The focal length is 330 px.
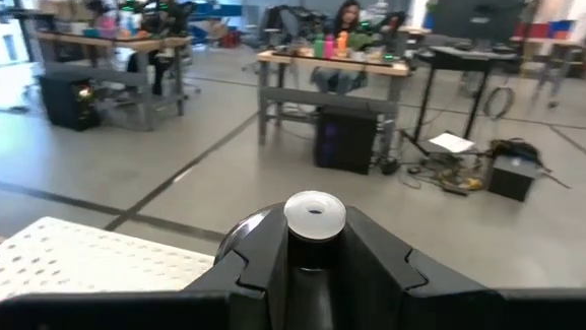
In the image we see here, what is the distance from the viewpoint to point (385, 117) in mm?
2750

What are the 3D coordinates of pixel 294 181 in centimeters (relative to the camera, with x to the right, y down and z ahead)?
(0.6, 12.7, 260.4)

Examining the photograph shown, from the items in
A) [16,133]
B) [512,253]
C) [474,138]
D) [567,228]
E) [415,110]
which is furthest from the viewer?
[415,110]

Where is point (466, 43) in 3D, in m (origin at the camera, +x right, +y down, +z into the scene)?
(1.434, -1.006, 2.752)

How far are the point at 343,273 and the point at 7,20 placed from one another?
18.512ft

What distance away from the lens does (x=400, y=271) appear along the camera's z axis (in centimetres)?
6.6

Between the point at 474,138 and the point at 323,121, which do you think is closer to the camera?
the point at 323,121

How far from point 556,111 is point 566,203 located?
3.012 metres

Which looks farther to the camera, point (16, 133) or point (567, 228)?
point (16, 133)

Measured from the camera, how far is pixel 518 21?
2.476 meters

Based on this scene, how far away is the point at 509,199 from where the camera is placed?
258.7 centimetres

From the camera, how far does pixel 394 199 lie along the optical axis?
8.076 ft

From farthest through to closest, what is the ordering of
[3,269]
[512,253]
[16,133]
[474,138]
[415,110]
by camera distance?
[415,110] → [474,138] → [16,133] → [512,253] → [3,269]

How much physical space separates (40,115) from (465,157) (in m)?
4.284

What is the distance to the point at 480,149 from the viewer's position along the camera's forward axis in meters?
3.184

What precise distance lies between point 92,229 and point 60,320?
1.510 feet

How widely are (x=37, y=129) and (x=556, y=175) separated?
4.881 m

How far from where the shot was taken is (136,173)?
100.00 inches

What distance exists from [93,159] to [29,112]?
1562 millimetres

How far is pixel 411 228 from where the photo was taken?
7.084ft

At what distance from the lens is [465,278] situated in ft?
0.208

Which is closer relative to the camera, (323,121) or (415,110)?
(323,121)

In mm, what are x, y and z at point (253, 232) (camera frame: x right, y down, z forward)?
(-10, 17, 85)
